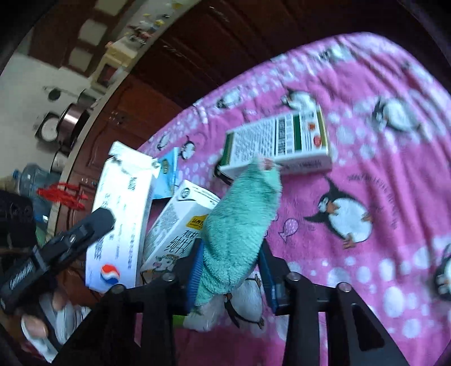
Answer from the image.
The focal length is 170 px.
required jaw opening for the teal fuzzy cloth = 4.1 centimetres
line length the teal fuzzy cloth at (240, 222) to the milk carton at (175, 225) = 7.7 centimetres
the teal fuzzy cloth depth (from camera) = 10.4 centimetres
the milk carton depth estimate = 15.6 centimetres
